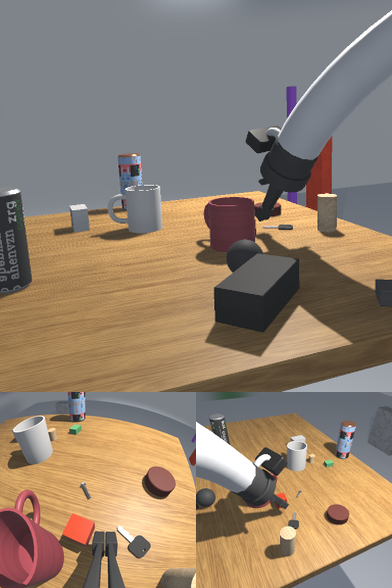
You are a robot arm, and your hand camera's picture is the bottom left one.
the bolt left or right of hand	Left
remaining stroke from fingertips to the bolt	0.062 m
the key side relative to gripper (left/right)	Right
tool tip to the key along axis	0.019 m
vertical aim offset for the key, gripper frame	0.021 m down
